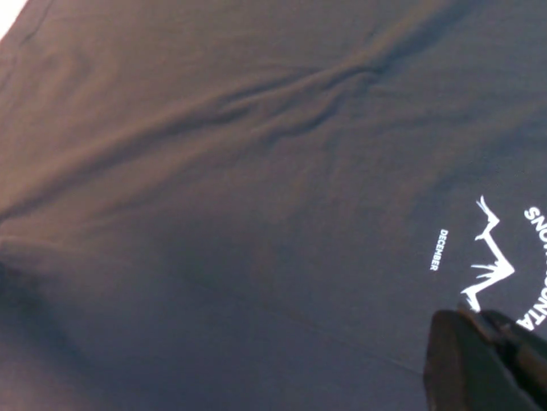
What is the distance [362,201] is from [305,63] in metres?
0.130

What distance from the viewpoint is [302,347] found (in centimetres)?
32.6

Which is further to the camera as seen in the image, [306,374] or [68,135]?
[68,135]

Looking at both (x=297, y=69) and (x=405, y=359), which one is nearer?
(x=405, y=359)

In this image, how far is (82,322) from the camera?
0.359 meters

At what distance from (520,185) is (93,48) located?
36.8 cm

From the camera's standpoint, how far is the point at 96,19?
480 millimetres

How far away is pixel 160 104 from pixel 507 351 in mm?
375

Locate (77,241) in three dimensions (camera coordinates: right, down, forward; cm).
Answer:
(-14.5, 2.6, 38.5)

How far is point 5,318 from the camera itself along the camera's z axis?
1.213 feet

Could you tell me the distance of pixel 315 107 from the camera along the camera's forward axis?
39.7cm

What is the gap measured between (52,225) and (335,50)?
0.850 feet

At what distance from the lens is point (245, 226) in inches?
14.44

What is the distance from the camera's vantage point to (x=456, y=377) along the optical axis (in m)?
0.086

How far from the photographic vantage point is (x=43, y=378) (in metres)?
0.347

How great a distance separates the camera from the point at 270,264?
13.87 inches

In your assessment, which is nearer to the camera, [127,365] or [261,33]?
[127,365]

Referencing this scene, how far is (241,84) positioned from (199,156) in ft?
0.229

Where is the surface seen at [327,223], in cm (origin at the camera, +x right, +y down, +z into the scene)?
(3.7, 1.2, 35.7)

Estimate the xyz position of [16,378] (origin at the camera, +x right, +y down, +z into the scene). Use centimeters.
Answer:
(-17.4, 11.7, 35.1)

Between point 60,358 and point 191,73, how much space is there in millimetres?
240
